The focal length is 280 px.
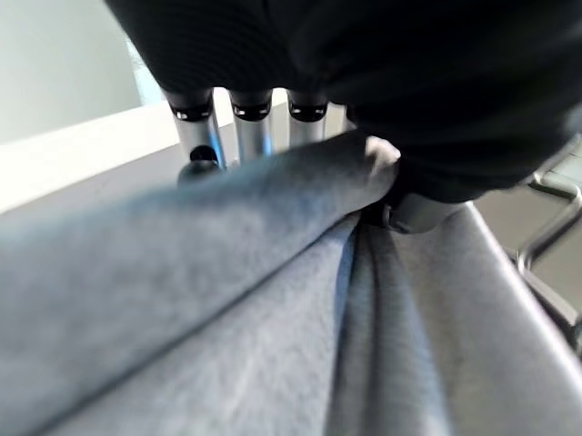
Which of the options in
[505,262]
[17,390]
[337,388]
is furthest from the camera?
[505,262]

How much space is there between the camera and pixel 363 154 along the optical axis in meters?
0.088

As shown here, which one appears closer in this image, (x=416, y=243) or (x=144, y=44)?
(x=144, y=44)

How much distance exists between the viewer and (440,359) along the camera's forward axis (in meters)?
0.076

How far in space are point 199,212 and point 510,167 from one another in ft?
0.225

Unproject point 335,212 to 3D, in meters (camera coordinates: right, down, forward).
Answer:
(0.011, -0.006, 0.082)

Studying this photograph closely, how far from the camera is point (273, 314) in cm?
6.5

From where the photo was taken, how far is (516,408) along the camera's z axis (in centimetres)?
6.6

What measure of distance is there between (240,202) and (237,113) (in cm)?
6.5

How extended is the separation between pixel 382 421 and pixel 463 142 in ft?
0.203

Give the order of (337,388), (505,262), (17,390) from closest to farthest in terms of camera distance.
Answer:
(17,390) → (337,388) → (505,262)

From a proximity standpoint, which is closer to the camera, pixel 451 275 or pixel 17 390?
pixel 17 390

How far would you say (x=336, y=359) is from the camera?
6.8 centimetres

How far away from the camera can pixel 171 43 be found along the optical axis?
0.066 metres

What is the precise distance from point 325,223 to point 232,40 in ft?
0.161

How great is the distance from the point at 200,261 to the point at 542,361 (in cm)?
8.4

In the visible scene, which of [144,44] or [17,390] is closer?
[17,390]

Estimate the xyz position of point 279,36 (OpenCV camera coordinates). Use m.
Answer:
(-0.004, -0.041, 0.059)

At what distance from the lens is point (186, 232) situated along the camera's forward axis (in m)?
0.061

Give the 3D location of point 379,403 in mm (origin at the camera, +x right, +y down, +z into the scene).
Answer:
(18, 37, 63)

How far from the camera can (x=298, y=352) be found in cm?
6.4

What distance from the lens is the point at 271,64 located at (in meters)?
0.070

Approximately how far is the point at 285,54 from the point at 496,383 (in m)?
0.094
